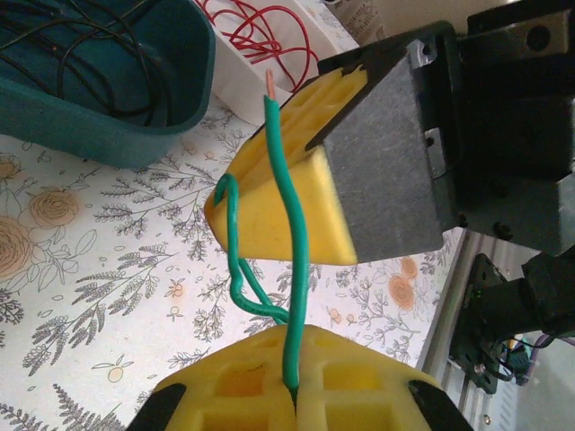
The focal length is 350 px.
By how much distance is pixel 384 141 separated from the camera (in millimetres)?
90

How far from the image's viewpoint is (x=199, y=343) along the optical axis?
0.801 feet

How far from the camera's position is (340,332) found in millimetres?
317

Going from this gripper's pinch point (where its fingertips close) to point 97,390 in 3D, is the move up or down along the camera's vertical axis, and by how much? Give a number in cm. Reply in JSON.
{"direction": "down", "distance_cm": 6.6}

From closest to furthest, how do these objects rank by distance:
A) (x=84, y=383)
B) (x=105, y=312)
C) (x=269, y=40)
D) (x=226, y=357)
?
(x=226, y=357)
(x=84, y=383)
(x=105, y=312)
(x=269, y=40)

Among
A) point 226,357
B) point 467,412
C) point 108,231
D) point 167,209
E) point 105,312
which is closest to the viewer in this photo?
point 226,357

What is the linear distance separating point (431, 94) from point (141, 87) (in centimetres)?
27.1

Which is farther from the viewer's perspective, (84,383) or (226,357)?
(84,383)

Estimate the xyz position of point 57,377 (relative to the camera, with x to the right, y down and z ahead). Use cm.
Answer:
(-13.0, 9.0, 19.3)

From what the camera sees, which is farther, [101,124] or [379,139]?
[101,124]

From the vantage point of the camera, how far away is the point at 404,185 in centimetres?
9.7

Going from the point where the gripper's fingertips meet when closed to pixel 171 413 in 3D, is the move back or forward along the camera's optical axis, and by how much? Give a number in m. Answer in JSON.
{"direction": "back", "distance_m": 0.037}

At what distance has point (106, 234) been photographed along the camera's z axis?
240mm

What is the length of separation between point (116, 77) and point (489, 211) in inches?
11.75

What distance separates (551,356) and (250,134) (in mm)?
548

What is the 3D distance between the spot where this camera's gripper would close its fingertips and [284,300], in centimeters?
20.9

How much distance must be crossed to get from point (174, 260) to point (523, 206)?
0.225m

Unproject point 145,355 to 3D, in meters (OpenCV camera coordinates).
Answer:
(-0.093, 0.089, 0.222)

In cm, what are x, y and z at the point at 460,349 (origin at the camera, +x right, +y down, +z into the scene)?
(18.8, 14.8, 38.5)

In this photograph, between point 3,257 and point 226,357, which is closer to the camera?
point 226,357

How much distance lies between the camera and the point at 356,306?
1.121 feet

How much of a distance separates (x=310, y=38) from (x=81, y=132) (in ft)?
1.017

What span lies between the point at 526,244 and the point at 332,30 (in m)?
0.572

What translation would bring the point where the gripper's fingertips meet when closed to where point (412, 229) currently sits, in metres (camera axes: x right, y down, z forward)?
(0.034, -0.030, 0.009)

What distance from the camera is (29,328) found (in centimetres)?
19.5

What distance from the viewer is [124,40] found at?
0.989 feet

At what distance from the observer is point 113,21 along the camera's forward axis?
0.999 ft
